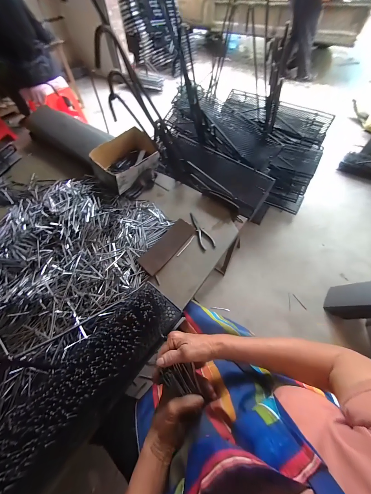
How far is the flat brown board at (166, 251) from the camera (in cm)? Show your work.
Edges: (144, 270), (190, 224)
Physical size across the view ≈ 24.1 cm
Size in the image = sqrt((190 - 144)^2 + (270 - 224)^2) = 65 px
Focal length ≈ 200 px
Distance = focal length * physical size / size in the image = 200 * 24.1 / 65 = 74.2 cm
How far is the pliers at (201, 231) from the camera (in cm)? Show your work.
Edges: (191, 213), (205, 251)
Physical size across the view ≈ 16.1 cm
Size in the image = sqrt((205 - 191)^2 + (251 - 213)^2) = 40 px
Distance = focal length * physical size / size in the image = 200 * 16.1 / 40 = 80.5 cm
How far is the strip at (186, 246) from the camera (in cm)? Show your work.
Edges: (194, 234), (177, 256)
Physical size across the view ≈ 10.5 cm
Size in the image = sqrt((194 - 177)^2 + (256 - 234)^2) = 28 px
Distance = focal length * physical size / size in the image = 200 * 10.5 / 28 = 75.0 cm
